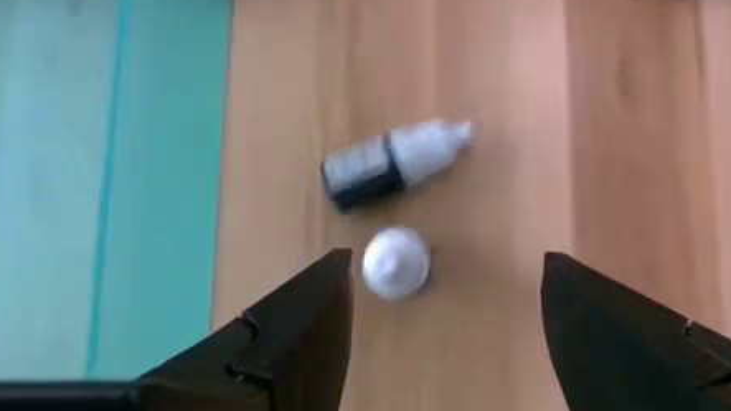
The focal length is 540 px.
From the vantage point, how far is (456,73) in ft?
0.58

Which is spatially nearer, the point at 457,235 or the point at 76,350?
the point at 457,235

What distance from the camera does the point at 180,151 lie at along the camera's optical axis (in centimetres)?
19.3

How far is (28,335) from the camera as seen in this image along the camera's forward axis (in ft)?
0.64

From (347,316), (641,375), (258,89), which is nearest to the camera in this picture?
(641,375)

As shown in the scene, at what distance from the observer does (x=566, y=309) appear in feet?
0.29

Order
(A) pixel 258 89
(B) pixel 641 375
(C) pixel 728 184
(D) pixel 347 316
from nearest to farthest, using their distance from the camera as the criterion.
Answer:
(B) pixel 641 375 < (D) pixel 347 316 < (C) pixel 728 184 < (A) pixel 258 89

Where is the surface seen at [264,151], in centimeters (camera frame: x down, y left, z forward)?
(-1.9, 3.4, 18.7)

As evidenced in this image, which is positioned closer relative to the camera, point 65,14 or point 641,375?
point 641,375

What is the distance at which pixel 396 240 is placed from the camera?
0.14 meters

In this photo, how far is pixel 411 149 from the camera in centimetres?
16.1

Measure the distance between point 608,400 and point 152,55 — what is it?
18.7cm

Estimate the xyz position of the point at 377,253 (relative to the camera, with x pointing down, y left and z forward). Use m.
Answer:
(0.012, -0.003, 0.137)

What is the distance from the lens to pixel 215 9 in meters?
0.20

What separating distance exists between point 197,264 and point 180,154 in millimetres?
39

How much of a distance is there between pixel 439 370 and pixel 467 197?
5.5 cm

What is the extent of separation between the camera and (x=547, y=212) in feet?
0.55

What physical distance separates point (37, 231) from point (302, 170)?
3.92 inches

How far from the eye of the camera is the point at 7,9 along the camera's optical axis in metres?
0.21

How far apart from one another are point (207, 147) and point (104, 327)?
0.07 meters

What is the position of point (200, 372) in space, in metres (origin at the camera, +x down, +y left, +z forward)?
(0.019, 0.019, 0.064)

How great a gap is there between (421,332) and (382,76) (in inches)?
3.39
